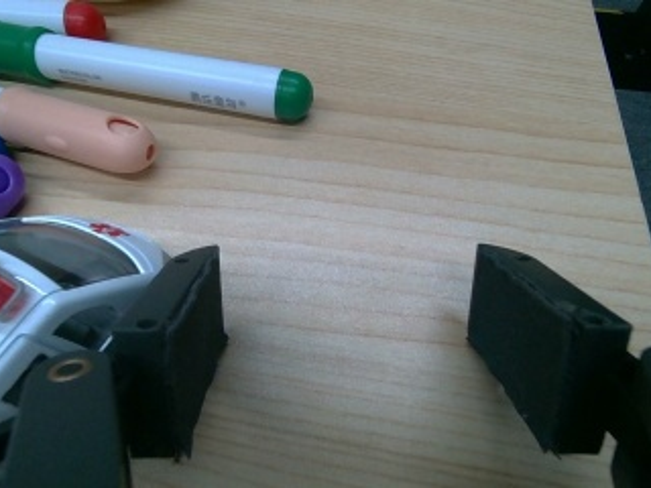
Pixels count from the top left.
Query: I want to know how far point x=338, y=232 is from the camera.
A: 6 centimetres B: 1 centimetre C: 3 centimetres D: 12 centimetres
Result: D
Query: Quick one: point x=631, y=98 or point x=108, y=452, which is farther out from the camera?
A: point x=631, y=98 B: point x=108, y=452
Result: A
Query: Pick the nearer of point x=377, y=421 and point x=381, y=106.
A: point x=381, y=106 B: point x=377, y=421
Result: B
Query: Estimate the true distance between point x=381, y=106 and point x=25, y=226.
A: 4 centimetres B: 11 centimetres C: 6 centimetres D: 19 centimetres
Result: B
Query: I'd like the distance from the camera to point x=25, y=226.
A: 9 centimetres B: 6 centimetres C: 13 centimetres
Result: A
